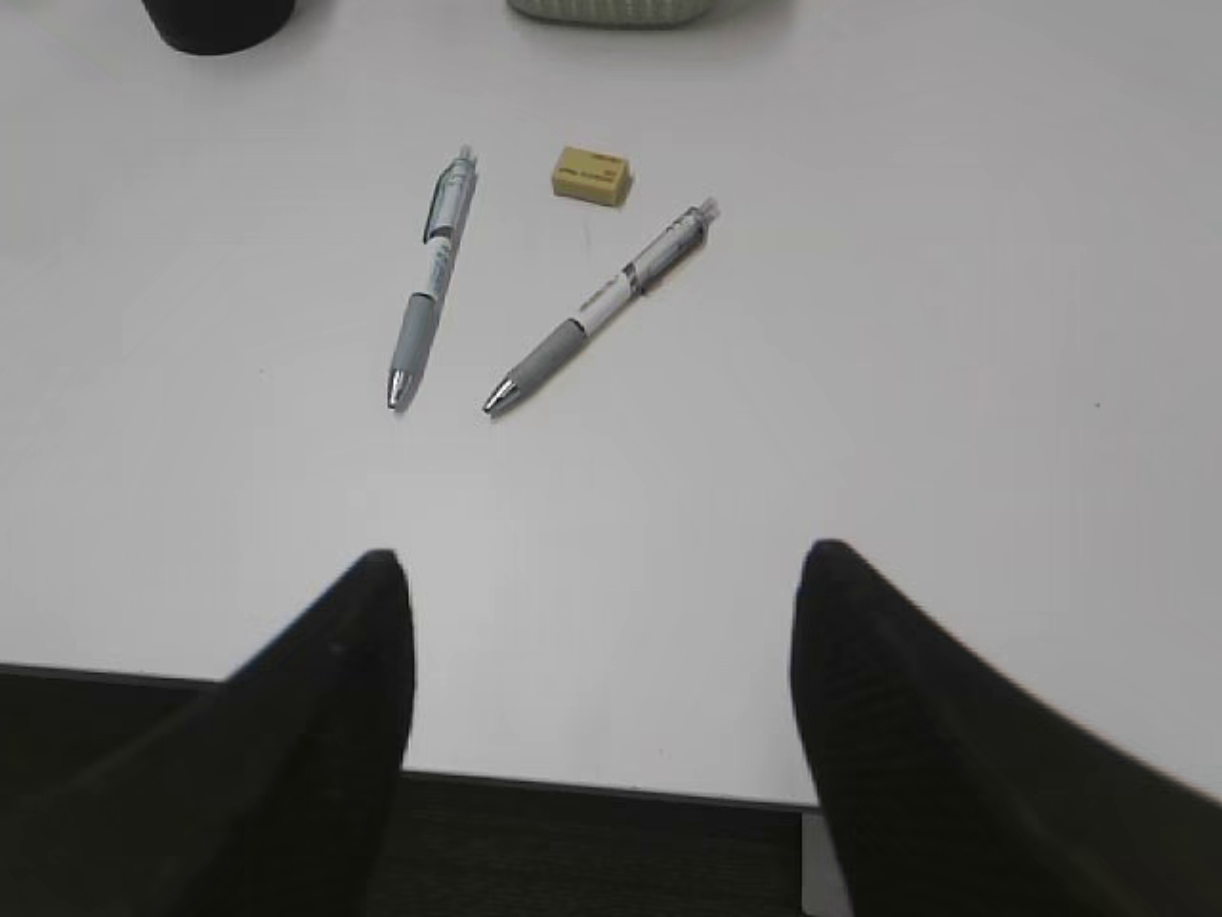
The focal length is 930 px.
camera to the eraser at (587, 176) distance pls
Measure in centimetres. -> About 43.4 centimeters.
Please estimate the real-world length of the eraser at (587, 176), taking its longest visible dimension. Measure in centimetres. -> About 3.5 centimeters.
Grasp planning: width of the eraser at (587, 176) in centimetres? -> About 2.3 centimeters.
